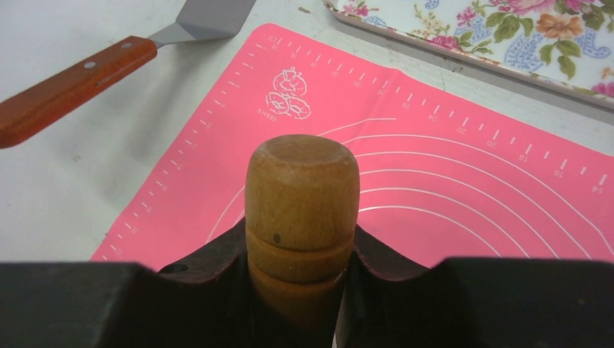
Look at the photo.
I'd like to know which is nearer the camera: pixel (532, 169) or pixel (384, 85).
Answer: pixel (532, 169)
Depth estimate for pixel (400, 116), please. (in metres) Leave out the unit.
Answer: 0.210
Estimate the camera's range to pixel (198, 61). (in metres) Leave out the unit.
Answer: 0.267
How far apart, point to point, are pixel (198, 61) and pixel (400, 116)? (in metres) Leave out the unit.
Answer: 0.174
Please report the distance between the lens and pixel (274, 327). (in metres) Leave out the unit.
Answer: 0.085
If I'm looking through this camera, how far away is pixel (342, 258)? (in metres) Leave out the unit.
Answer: 0.075
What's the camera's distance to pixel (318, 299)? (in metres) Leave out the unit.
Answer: 0.079
